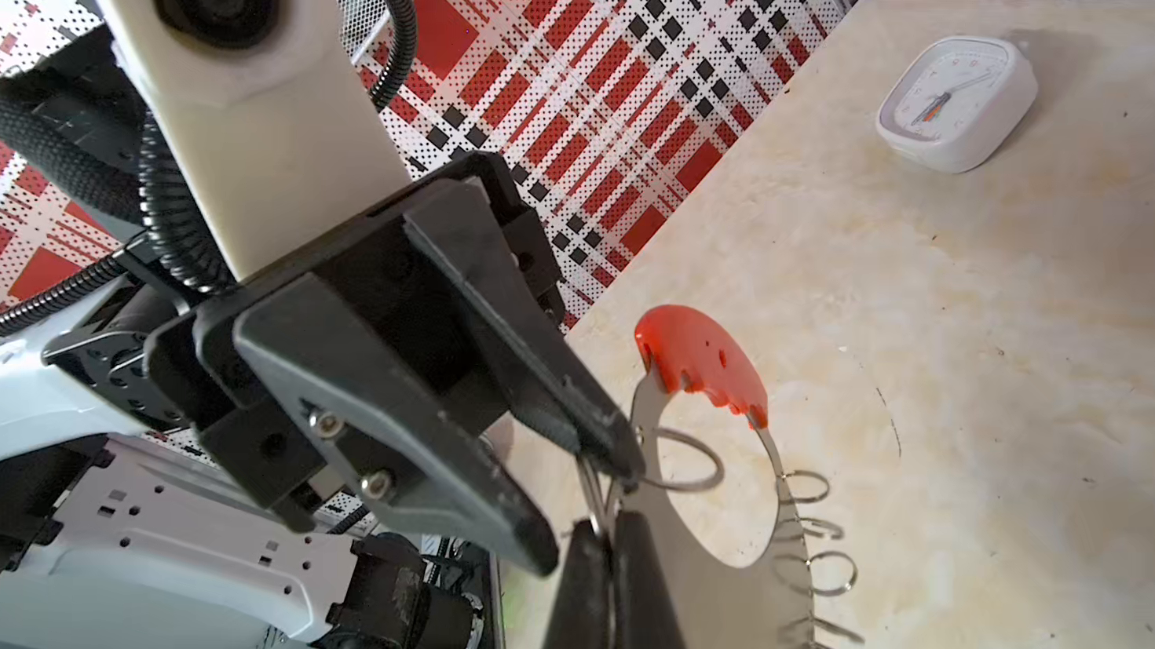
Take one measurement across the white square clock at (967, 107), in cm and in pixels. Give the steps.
Physical size: about 9.6 cm
Endpoints: (913, 62), (1005, 139)
Size in the image = sqrt((1005 - 913)^2 + (139 - 62)^2) = 120 px
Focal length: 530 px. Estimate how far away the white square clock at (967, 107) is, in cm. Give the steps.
Distance = focal length * physical size / size in the image = 530 * 9.6 / 120 = 42.4 cm
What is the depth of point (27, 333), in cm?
23.9
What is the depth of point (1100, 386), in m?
0.28
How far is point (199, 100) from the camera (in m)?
0.10
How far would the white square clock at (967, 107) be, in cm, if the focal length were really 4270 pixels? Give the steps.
Distance = focal length * physical size / size in the image = 4270 * 9.6 / 120 = 341.6 cm
